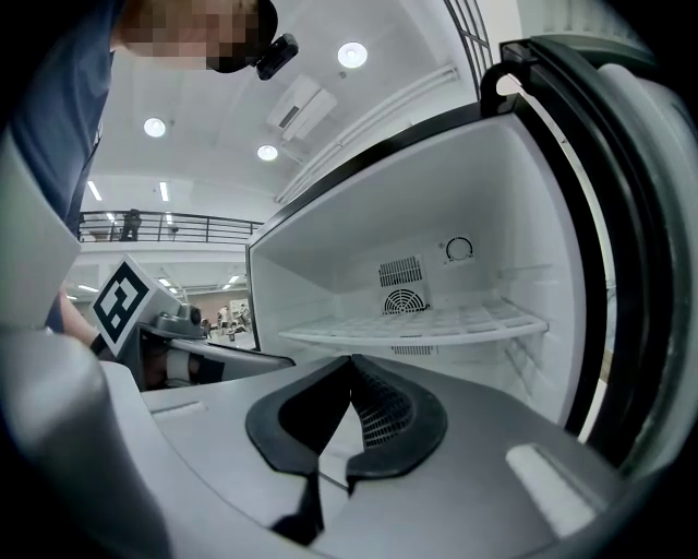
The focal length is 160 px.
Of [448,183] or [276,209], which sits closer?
[448,183]

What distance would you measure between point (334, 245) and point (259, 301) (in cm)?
16.7

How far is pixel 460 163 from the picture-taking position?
111 mm

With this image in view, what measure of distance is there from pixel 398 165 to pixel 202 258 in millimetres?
5192

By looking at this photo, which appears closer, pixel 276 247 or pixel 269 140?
pixel 276 247

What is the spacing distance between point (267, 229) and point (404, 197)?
0.623 feet

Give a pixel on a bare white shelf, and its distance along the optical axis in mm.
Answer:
(436, 326), 164 mm

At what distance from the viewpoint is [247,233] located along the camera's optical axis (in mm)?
4327

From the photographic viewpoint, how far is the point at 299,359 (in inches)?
11.72

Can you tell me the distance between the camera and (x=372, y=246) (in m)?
0.335

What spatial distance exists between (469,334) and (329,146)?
4596mm

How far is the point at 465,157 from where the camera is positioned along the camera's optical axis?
0.342 ft

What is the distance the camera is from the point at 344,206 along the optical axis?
0.176m

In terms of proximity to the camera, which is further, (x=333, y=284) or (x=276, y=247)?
(x=333, y=284)

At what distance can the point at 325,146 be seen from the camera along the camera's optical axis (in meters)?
3.415

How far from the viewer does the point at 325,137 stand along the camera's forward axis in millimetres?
3520

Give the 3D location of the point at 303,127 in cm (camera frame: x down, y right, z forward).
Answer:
(-349.3, -110.5, 301.2)

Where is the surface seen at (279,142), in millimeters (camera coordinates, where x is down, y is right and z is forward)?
(-3537, -1883, 3462)
